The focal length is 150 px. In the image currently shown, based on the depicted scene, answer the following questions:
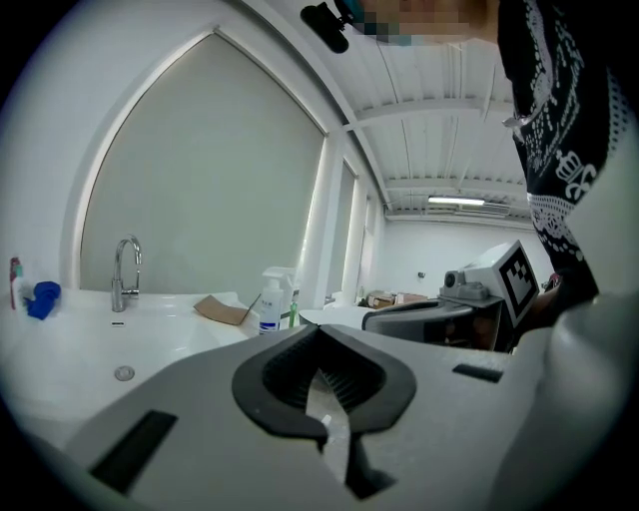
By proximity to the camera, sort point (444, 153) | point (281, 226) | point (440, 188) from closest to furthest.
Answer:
point (281, 226)
point (444, 153)
point (440, 188)

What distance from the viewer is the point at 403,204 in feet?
11.736

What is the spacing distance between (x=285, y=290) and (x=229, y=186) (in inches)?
30.71

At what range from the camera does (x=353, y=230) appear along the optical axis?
2492mm

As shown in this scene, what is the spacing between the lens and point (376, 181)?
2966 millimetres

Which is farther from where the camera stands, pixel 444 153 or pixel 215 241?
pixel 444 153

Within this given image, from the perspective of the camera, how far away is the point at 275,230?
46.04 inches

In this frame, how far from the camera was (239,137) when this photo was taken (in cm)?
77.8

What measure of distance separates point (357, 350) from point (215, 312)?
0.643 meters

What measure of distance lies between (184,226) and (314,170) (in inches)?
52.55

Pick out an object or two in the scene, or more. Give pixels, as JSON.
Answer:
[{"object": "faucet", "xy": [125, 270]}]

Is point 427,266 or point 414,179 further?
point 427,266

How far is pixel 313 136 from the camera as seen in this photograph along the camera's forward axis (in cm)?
141.9

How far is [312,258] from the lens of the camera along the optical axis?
1.487m

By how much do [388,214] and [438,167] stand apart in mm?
1851

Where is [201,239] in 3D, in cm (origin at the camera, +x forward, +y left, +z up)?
(70.4, 63.8, 7.2)

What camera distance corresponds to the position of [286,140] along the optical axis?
1122mm

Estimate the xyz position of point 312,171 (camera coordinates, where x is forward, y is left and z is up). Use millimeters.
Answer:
(1485, 60, 862)
